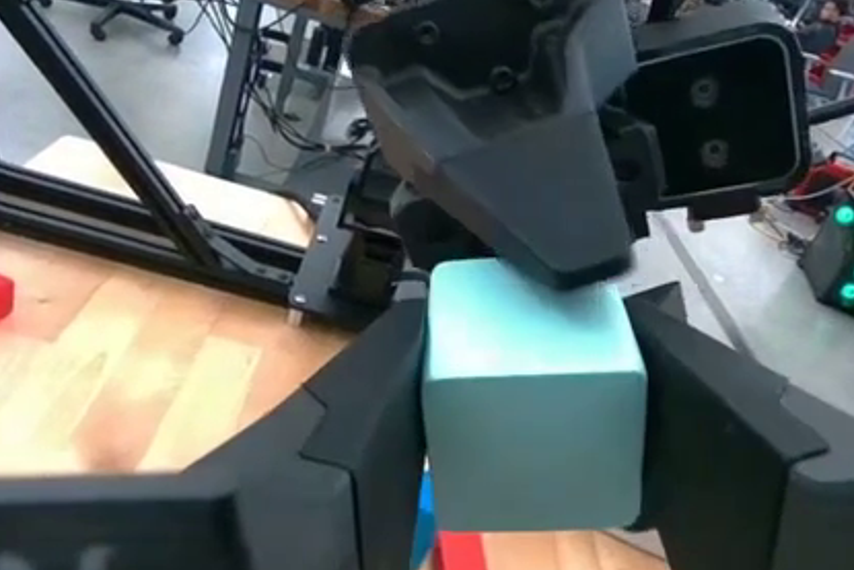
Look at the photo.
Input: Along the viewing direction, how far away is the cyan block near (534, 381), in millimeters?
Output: Estimated at 85 mm.
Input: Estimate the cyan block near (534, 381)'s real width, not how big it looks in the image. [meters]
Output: Something like 0.029 m.
